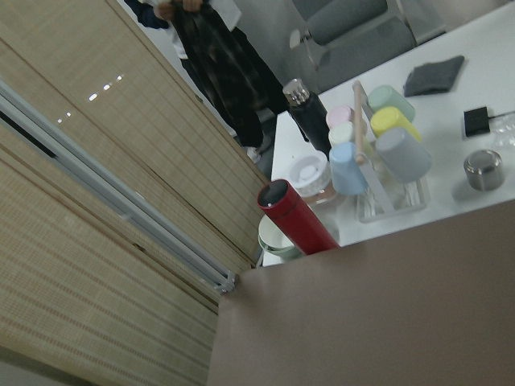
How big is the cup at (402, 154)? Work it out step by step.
Physical span: about 11.1 cm
Opposite edges: (385, 132), (420, 177)
Span in the image = sqrt((420 - 385)^2 + (177 - 132)^2) = 57 px
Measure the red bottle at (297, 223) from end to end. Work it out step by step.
Physical span: about 16.3 cm
Opposite edges: (266, 185), (320, 250)
Span in the image = sqrt((320 - 266)^2 + (250 - 185)^2) = 85 px
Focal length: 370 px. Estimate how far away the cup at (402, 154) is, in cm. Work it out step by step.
Depth = focal length * physical span / span in the image = 370 * 11.1 / 57 = 72.1 cm
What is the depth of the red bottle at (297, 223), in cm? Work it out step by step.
Depth = focal length * physical span / span in the image = 370 * 16.3 / 85 = 71.0 cm
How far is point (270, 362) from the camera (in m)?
0.587
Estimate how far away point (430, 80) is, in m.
0.993
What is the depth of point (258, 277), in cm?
73.7
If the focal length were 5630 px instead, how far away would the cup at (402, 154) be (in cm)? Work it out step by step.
Depth = focal length * physical span / span in the image = 5630 * 11.1 / 57 = 1096.4 cm
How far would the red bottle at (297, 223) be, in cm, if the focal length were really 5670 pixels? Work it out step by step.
Depth = focal length * physical span / span in the image = 5670 * 16.3 / 85 = 1087.3 cm
